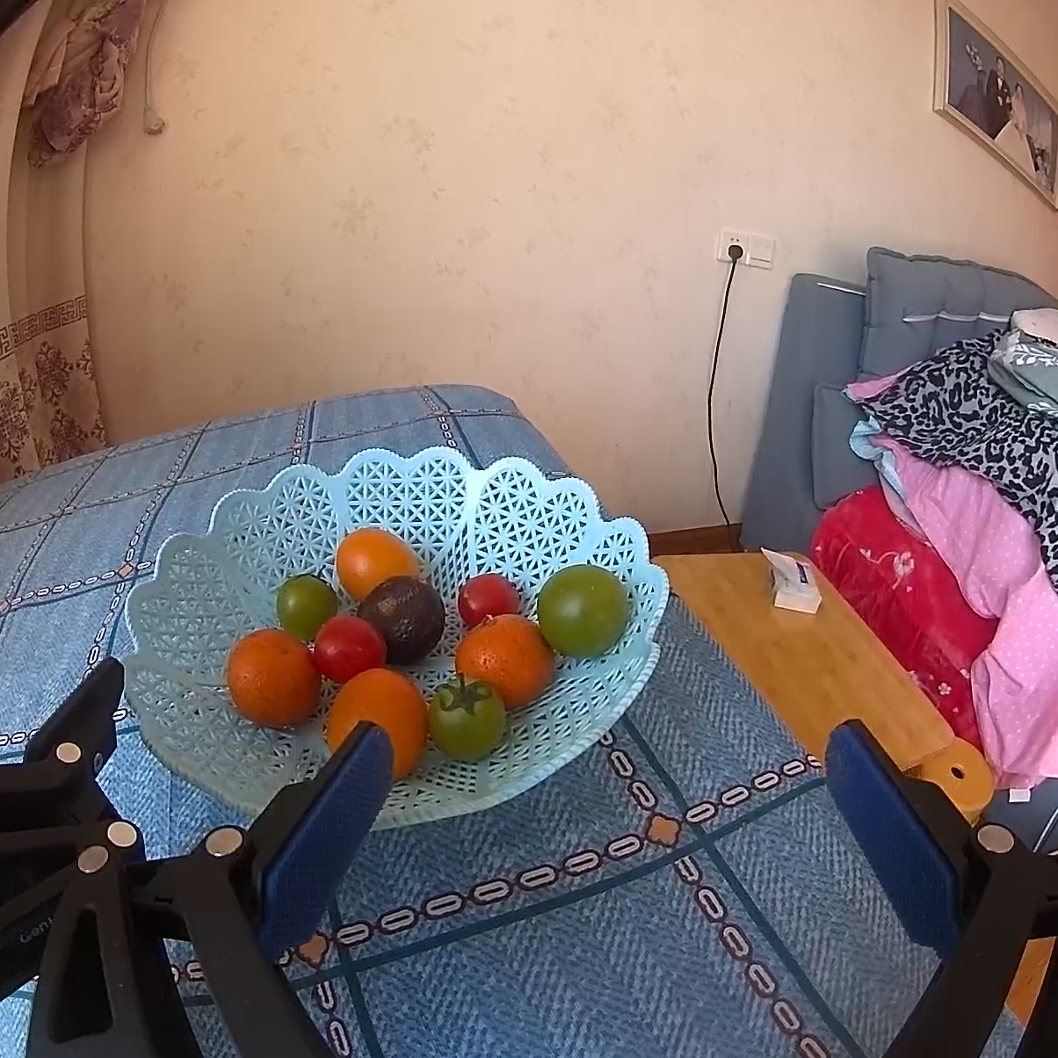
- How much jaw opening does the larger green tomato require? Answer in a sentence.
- I'd estimate 1.4 inches.
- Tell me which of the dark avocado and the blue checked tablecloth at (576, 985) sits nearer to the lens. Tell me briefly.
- Going with the blue checked tablecloth.
